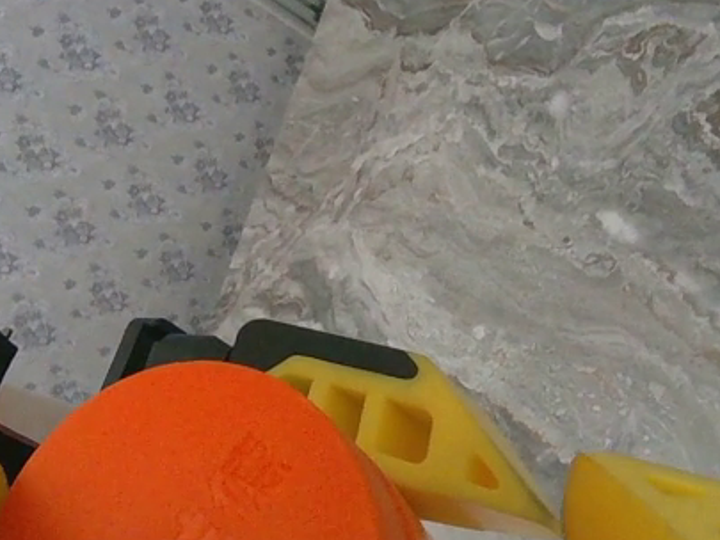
### 1100 millimetres — is pixel (56, 292) closer than that to the camera? Write 1 for yes and 0 for no.
1

### Need to know if pixel (176, 524) is further from the camera than pixel (680, 25). Write 1 for yes and 0 for no.
0

### depth from camera for pixel (580, 480)
In millimeters, please. No need to be exact. Don't use digits.
ninety-five millimetres

### Between pixel (278, 265) and pixel (390, 249), how far is it (millimeters)? No need to be exact. Don't use digits.
one hundred fifty-five millimetres

### What distance separates pixel (390, 249) from the camera (millimeters)? No need to be exact. Don't use digits.
five hundred eighty-six millimetres

### How far is pixel (424, 82) from me, looking through this camera (millimeters)? No need to be exact. Don't use digits.
six hundred twenty-three millimetres

### Estimate how far from the lens pixel (278, 265) is. In millimeters, please. No need to be exact. Don't use digits.
six hundred ninety-seven millimetres

